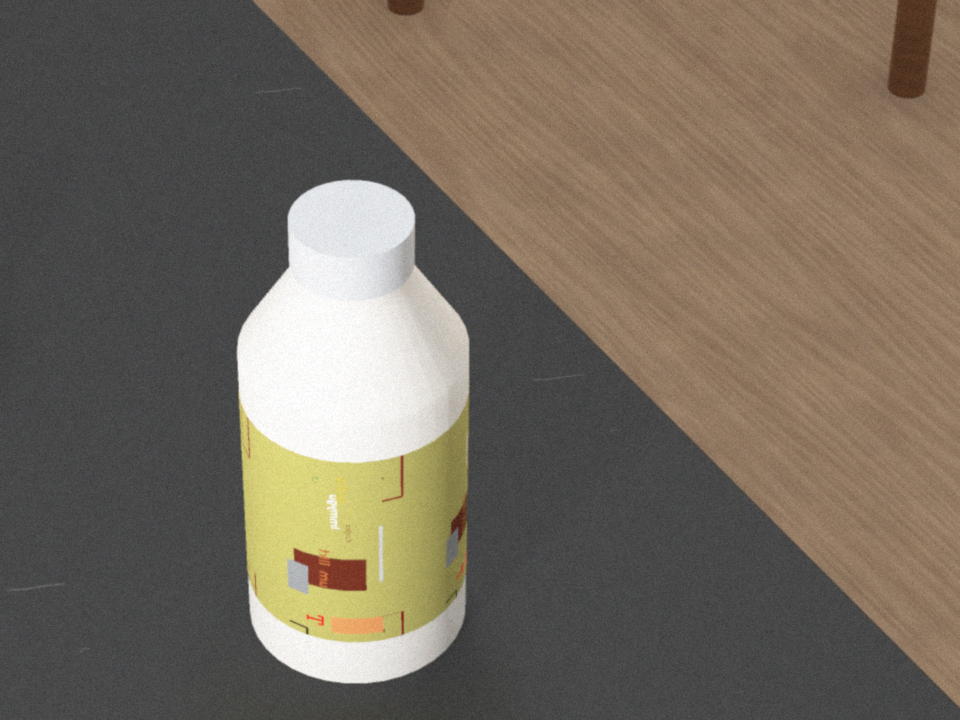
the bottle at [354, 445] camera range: 73 cm.
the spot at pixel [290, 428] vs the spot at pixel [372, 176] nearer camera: The spot at pixel [290, 428].
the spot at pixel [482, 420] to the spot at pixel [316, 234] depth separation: 14 cm.
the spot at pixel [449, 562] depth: 77 cm.
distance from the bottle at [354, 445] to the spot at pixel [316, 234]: 5 cm.
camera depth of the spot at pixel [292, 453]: 73 cm.
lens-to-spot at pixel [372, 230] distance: 72 cm.
